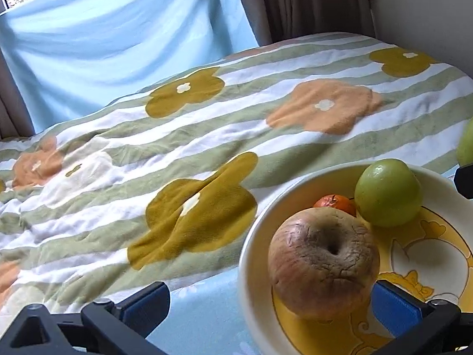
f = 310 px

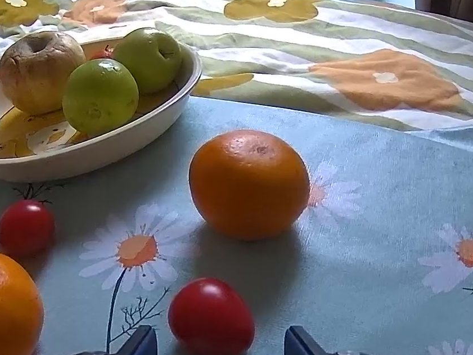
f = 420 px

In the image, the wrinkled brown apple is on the left.
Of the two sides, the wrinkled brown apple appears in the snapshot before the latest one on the right.
